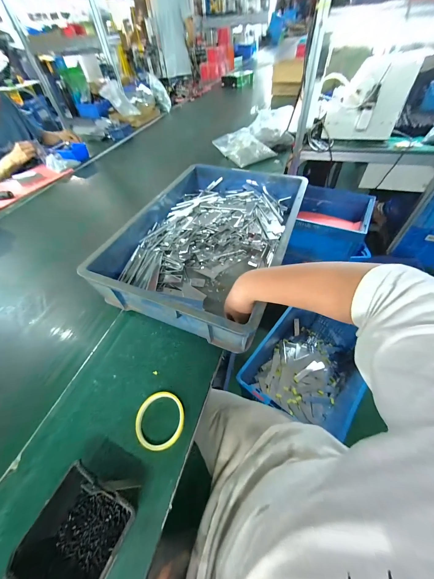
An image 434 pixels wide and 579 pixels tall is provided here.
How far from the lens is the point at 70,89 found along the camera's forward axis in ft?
6.417

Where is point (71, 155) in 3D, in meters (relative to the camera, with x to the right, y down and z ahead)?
(-0.841, -0.777, 1.250)

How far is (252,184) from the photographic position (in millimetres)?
755

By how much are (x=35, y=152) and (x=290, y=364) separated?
189.7 centimetres

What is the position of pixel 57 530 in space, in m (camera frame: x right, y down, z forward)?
(-0.226, 0.340, 0.305)

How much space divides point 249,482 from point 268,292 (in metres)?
0.356

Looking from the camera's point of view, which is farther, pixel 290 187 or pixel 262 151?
pixel 262 151

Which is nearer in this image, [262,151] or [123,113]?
[262,151]

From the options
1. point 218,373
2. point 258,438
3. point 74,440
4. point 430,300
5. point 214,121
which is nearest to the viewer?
point 430,300

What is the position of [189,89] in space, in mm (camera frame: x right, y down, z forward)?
(-273, -2010, 2172)

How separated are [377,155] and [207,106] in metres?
1.806

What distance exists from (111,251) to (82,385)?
0.313 m

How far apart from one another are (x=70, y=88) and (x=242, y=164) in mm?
2100

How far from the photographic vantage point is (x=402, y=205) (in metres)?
1.396

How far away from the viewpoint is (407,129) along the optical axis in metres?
1.196

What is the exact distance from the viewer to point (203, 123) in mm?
1996

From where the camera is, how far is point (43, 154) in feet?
4.164

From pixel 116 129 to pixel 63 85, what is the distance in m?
1.016

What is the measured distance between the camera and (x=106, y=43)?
157.6cm

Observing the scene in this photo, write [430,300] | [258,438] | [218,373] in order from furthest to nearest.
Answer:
[218,373] > [258,438] > [430,300]

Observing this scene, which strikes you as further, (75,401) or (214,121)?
(214,121)

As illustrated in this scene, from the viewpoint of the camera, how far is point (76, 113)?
6.767 ft

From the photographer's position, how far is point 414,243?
1429 millimetres
